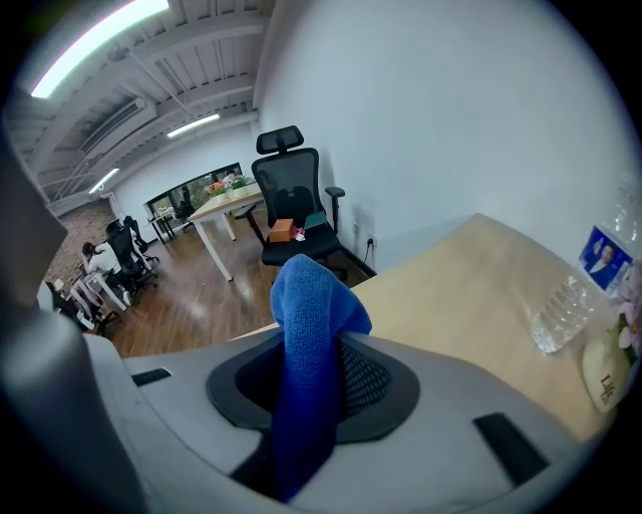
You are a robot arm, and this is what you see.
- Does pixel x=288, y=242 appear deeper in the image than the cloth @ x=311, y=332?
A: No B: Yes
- B
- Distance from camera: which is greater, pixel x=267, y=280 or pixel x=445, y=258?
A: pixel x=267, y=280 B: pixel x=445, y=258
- A
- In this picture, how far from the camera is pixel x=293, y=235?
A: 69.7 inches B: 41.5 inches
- B
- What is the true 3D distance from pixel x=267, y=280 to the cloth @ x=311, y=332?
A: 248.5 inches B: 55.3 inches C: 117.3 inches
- B
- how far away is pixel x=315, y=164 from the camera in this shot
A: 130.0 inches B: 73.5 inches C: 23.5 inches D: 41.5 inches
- D
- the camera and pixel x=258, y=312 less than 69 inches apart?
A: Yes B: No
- A
